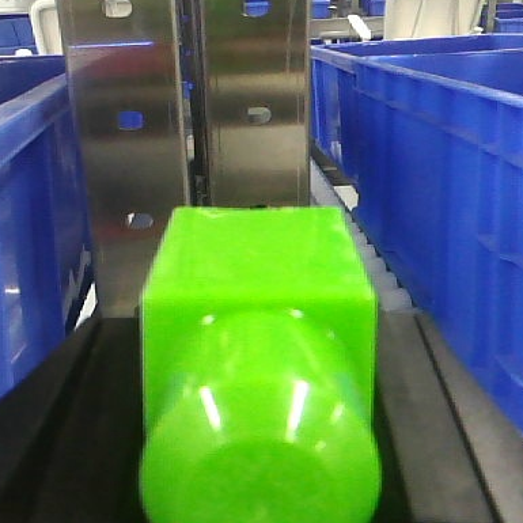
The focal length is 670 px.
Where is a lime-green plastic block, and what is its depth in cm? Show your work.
Position in the image: (258, 333)
Edges: (143, 366), (375, 366)
Span in the image = 375 - 143 = 232 px
Actual span: about 3.0 cm
Depth = focal length * actual span / span in the image = 670 * 3.0 / 232 = 8.7 cm
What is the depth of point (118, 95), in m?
0.282
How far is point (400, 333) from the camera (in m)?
0.101
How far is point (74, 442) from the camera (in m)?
0.080
